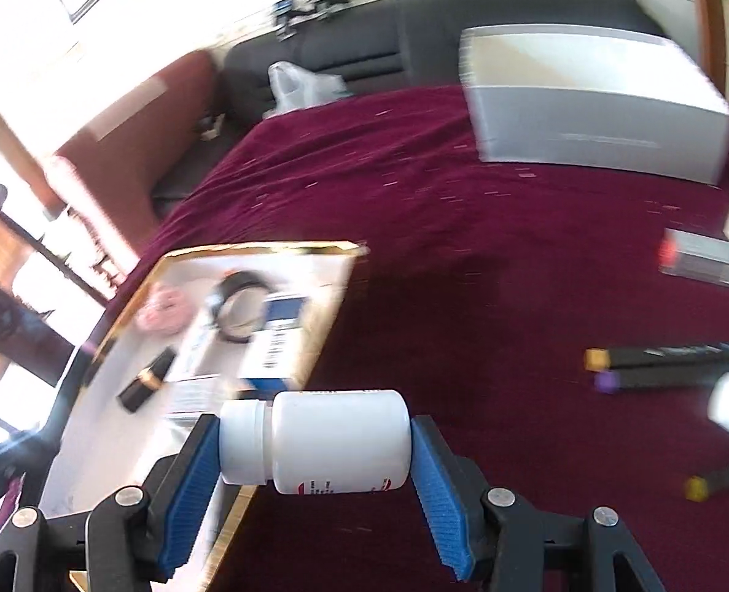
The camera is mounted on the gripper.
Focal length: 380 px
<question>How far into the scene is point (x=502, y=60), counting from the camera?</question>
<answer>39.6 centimetres</answer>
<question>Which is closer to where the photo was taken from, point (x=583, y=121) or point (x=477, y=436)?</question>
<answer>point (x=477, y=436)</answer>
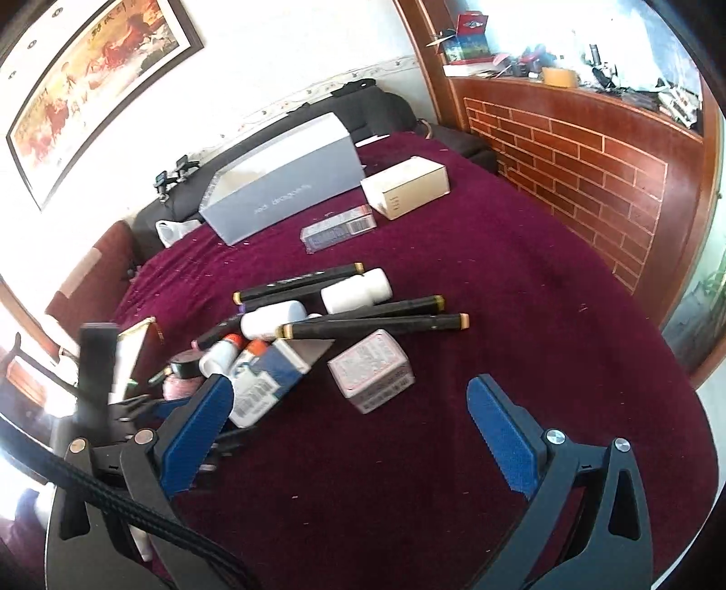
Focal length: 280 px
<question>How far into the scene is point (x=226, y=252), counting from the camera?</question>
<answer>47.5 centimetres</answer>
<question>Which is closer to where the photo was taken from, point (x=129, y=387) or point (x=285, y=348)?</question>
<answer>point (x=285, y=348)</answer>
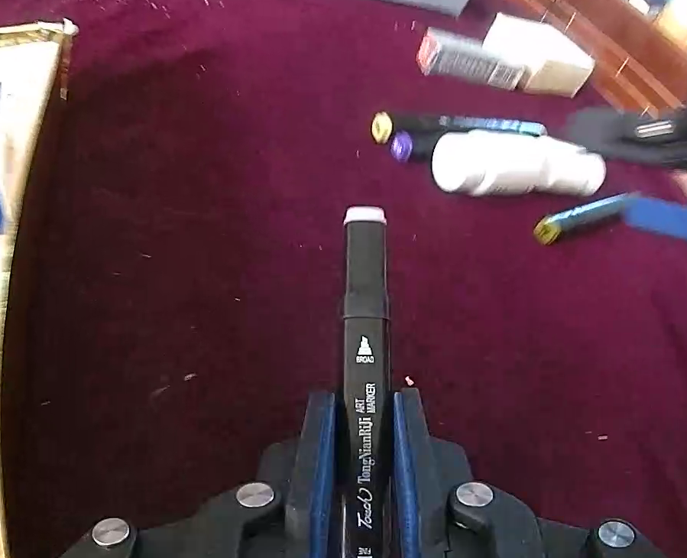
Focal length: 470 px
<question>How far into the scene is point (x=257, y=4), counting from the camera?</question>
<answer>33.2 centimetres</answer>
<question>Which is closer to where the photo was taken from, point (x=634, y=172) or point (x=425, y=447)?</question>
<answer>point (x=425, y=447)</answer>
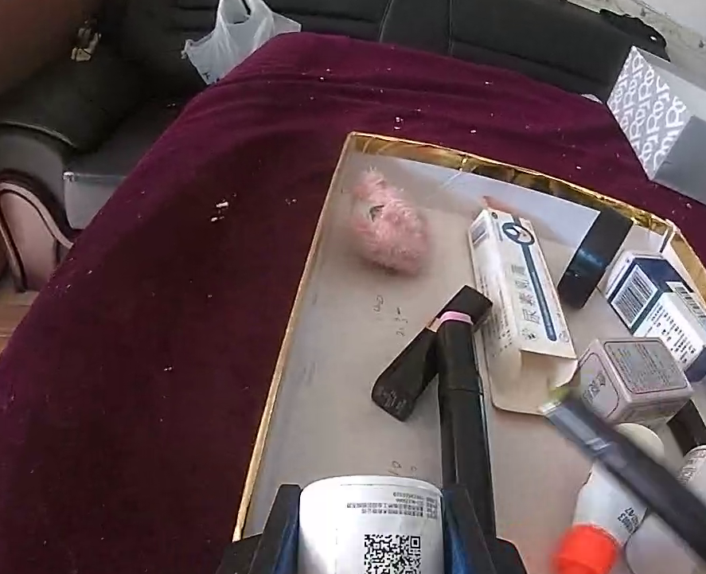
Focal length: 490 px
<question>How far into the scene is point (x=665, y=105), counting from the camera?</question>
<answer>41.6 centimetres</answer>
<question>Which is closer to where the photo was taken from, point (x=384, y=181) or point (x=622, y=443)?</question>
<answer>point (x=622, y=443)</answer>
